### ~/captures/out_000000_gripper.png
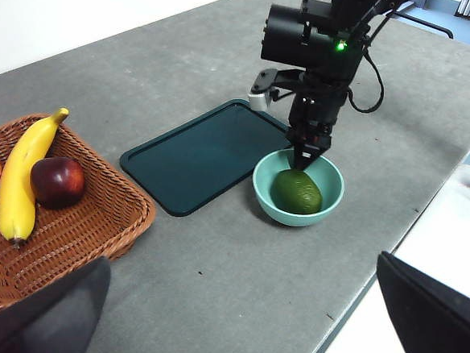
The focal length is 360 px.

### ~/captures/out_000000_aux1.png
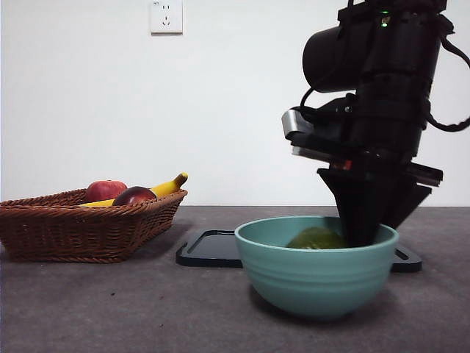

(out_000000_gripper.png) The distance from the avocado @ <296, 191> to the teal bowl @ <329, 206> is 1.9 inches.
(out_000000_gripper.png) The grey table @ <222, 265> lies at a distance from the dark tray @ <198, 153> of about 8.2 inches.
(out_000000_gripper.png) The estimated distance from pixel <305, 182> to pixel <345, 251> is 4.1 inches.
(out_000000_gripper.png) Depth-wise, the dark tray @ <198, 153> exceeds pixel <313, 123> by 5.1 inches.
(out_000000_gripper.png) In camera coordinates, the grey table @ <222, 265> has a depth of 18.0 inches.
